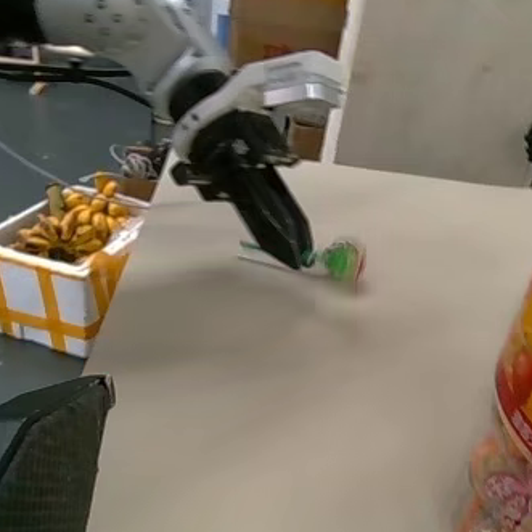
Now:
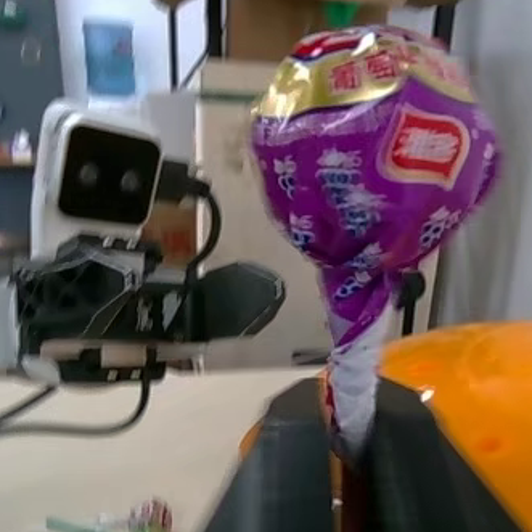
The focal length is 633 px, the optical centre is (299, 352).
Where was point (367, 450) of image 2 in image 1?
on the gripper
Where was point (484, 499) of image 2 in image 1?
on the gripper
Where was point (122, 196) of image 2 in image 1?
out of view
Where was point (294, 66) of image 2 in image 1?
out of view
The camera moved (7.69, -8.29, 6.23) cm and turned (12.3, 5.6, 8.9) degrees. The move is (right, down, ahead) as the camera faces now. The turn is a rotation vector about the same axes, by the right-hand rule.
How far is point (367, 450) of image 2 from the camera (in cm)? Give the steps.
Match in image 1: it moves with the camera, so can't triangulate
Estimated depth: about 7.5 cm
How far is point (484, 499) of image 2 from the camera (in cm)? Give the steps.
Match in image 1: it moves with the camera, so can't triangulate
Estimated depth: about 6.8 cm
